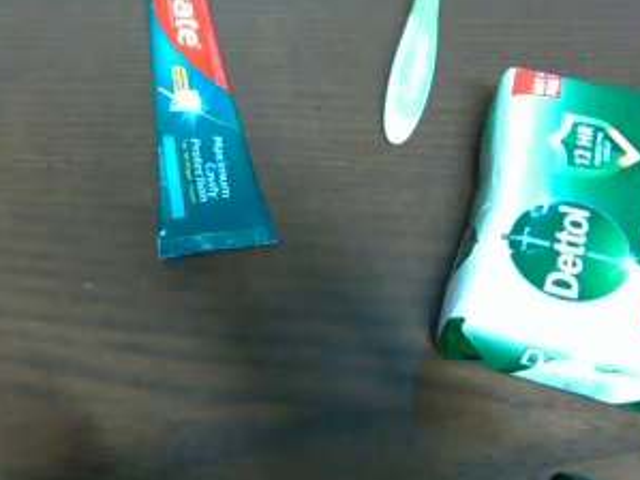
Less than 3 inches from the camera: is that where the surface at (183, 478) is?
Answer:
nope
Less than 4 inches from the camera: is that where the surface at (26, 292) is?
Answer:
nope
Less than 10 inches from the camera: is that where the surface at (341, 376) is?
Answer:
yep
